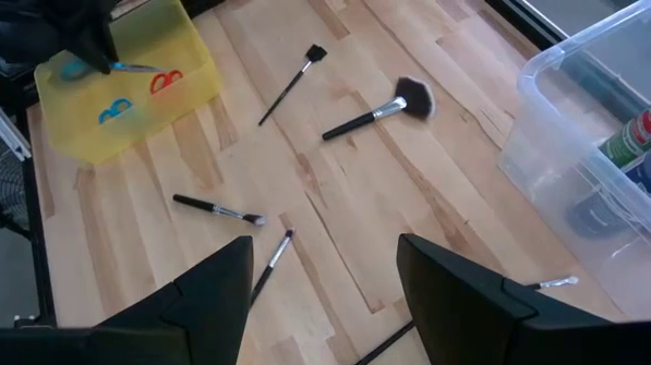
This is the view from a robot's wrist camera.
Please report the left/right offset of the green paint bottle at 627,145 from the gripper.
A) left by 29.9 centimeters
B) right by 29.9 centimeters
B
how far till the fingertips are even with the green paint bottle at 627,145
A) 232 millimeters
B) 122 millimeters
A
